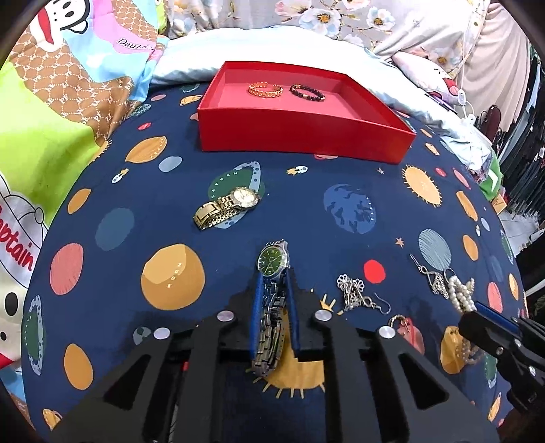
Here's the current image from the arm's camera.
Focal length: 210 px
Please identify which of the spot at (399, 349) and the spot at (128, 260) is nearest the camera. Answer: The spot at (399, 349).
Is it the case that the spot at (219, 115) is closer to the camera than the spot at (158, 273)? Answer: Nope.
Which is closer to where the photo was taken from, the spot at (377, 211) or the spot at (266, 86)? Answer: The spot at (377, 211).
Compute the norm of the vector from the spot at (219, 115) to the spot at (128, 260). Answer: 0.141 metres.
depth from camera for the spot at (168, 236) Answer: 0.140 metres.
